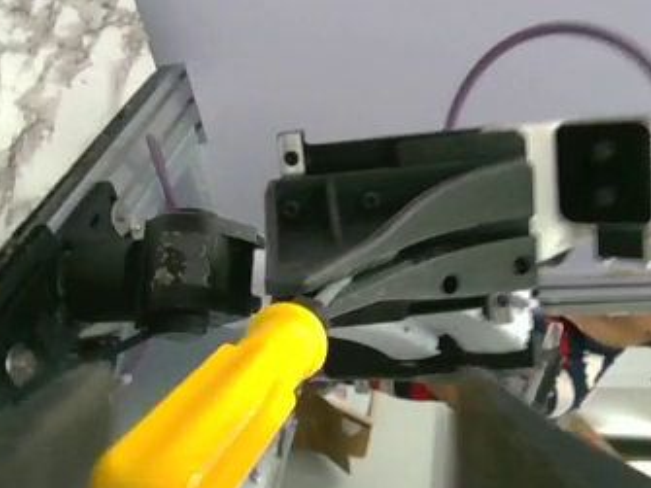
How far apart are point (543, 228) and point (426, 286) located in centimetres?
7.6

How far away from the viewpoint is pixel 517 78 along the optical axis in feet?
2.454

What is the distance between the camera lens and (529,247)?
0.288 m

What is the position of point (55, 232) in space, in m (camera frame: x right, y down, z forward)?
(-0.200, -0.008, 0.563)

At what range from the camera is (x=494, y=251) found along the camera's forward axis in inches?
11.12

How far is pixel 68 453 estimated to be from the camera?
12.3 centimetres

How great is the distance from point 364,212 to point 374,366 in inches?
3.89

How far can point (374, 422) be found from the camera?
3021 mm

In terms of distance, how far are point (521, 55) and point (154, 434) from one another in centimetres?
68.9

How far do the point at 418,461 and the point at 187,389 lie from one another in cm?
285.1

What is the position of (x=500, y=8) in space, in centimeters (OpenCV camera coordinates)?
(16.0, -21.5, 71.1)

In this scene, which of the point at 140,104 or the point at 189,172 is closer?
the point at 140,104

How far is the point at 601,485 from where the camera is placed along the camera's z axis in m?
0.086

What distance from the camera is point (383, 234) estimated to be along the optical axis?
24.9 cm

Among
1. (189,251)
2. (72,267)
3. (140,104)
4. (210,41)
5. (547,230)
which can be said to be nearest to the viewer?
(547,230)

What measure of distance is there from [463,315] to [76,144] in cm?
40.3

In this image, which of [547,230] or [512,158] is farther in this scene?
[547,230]

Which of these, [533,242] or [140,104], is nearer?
[533,242]

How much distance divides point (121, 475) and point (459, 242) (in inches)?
7.79

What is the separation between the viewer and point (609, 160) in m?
0.298

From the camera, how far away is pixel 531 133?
12.27 inches

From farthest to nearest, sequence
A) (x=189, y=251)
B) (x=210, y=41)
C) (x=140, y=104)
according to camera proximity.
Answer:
1. (x=210, y=41)
2. (x=140, y=104)
3. (x=189, y=251)

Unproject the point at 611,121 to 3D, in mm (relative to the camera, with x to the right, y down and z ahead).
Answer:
(110, -47, 296)
